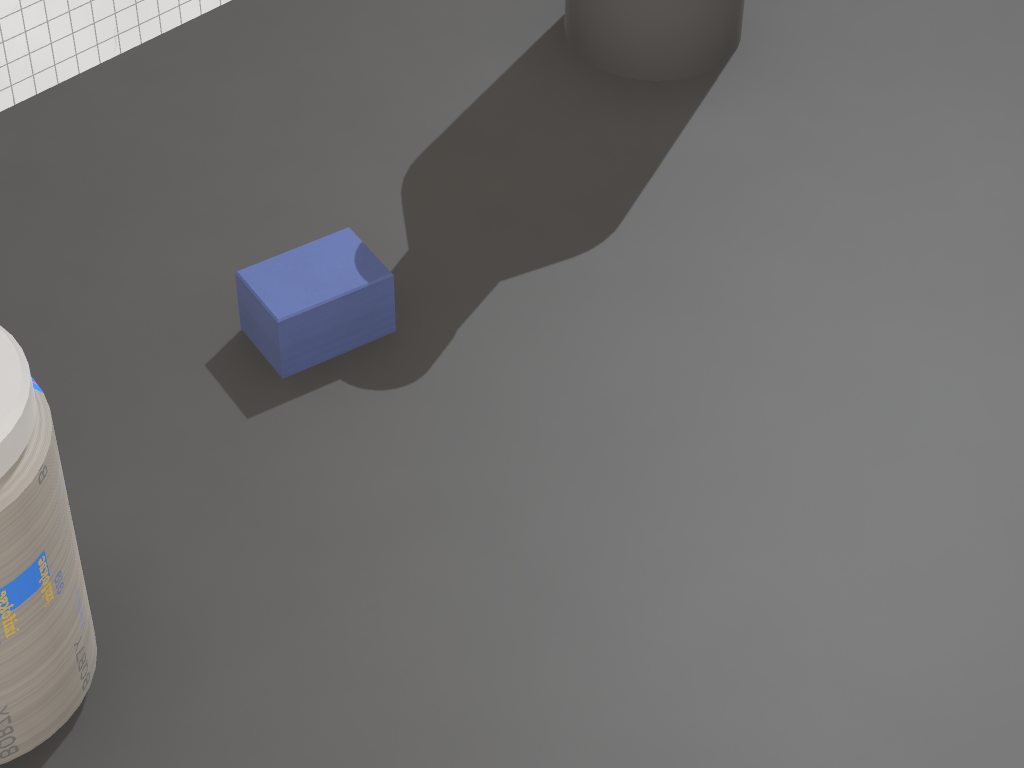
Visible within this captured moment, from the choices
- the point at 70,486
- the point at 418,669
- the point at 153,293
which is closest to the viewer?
the point at 418,669

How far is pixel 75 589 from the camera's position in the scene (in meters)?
0.61

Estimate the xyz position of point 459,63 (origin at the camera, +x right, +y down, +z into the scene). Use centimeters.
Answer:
(-2.2, -13.5, 88.6)

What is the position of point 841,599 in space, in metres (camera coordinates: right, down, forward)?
(0.106, 0.069, 0.676)

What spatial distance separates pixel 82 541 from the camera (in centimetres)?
69.0

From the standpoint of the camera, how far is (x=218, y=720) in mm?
639

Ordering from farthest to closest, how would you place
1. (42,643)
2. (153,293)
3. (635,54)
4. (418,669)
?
(635,54) → (153,293) → (418,669) → (42,643)

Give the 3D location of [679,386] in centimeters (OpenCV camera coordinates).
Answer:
(5.9, 0.1, 74.6)

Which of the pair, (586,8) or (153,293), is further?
(586,8)

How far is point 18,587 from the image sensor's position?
580 millimetres

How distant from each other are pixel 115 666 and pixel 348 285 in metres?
0.16

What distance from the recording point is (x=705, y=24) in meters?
0.86

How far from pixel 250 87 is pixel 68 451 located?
0.707 ft

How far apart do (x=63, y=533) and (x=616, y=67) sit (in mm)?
372

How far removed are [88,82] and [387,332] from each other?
7.96 inches

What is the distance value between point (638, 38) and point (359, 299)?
196mm

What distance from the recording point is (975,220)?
81.4 centimetres

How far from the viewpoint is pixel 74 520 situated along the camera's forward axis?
697mm

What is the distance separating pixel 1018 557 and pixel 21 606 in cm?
31.9

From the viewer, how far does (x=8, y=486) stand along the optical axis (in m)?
0.56

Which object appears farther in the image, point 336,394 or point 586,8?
point 586,8

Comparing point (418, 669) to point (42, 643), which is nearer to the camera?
point (42, 643)

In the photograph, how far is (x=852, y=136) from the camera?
852mm
